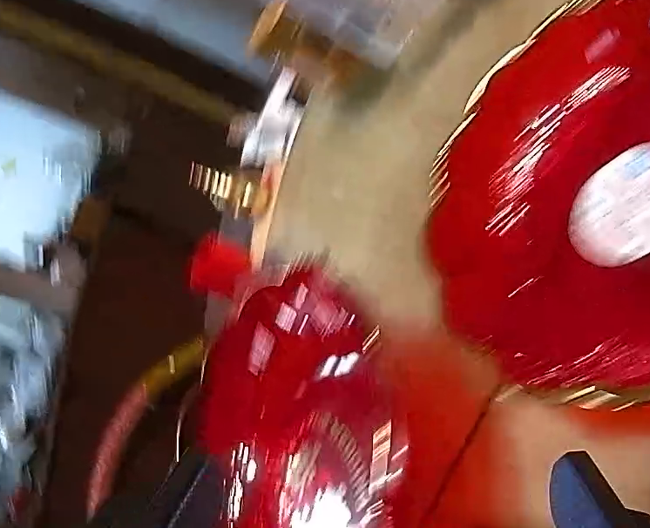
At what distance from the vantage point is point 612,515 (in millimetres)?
78

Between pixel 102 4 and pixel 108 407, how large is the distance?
1.22 metres

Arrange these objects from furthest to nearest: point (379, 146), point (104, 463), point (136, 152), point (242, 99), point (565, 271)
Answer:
point (242, 99) > point (136, 152) > point (104, 463) > point (379, 146) > point (565, 271)

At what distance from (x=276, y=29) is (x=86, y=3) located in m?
1.44

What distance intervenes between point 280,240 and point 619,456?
33.9 centimetres

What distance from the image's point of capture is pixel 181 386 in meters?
1.11

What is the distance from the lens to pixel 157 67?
159.4 cm

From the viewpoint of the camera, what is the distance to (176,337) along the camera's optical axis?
3.987ft

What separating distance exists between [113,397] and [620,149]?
1122mm

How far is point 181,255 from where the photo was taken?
133.1 centimetres

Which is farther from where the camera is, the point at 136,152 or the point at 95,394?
the point at 136,152

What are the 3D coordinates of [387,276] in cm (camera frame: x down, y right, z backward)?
(0.7, 3.6, -30.9)

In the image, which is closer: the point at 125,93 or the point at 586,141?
the point at 586,141

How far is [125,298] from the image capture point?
1.20 meters

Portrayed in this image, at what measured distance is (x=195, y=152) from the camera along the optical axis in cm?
151.5

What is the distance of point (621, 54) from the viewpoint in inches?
6.41

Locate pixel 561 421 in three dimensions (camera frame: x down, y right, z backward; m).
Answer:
(0.058, 0.089, -0.182)
